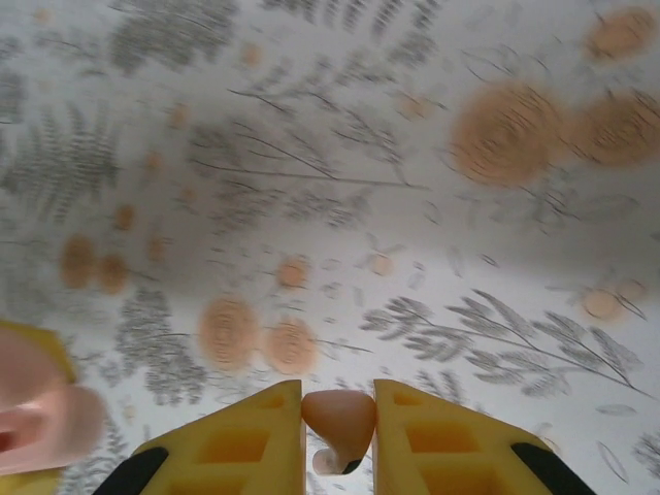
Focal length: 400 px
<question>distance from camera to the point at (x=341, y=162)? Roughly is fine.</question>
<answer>Around 21 cm.</answer>
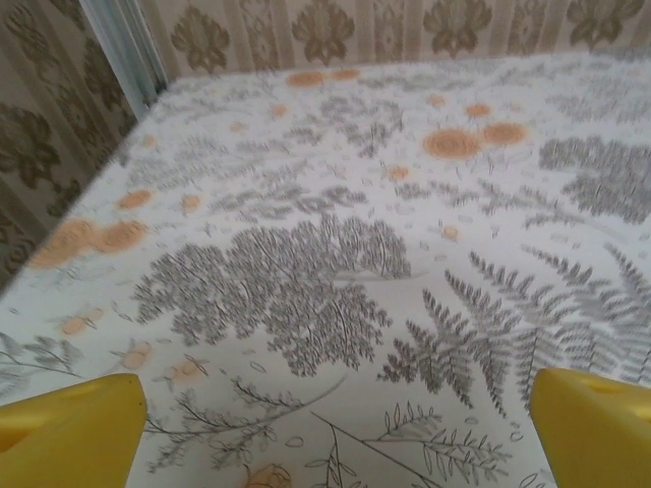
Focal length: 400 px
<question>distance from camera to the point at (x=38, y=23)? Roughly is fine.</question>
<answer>Around 35 cm.</answer>
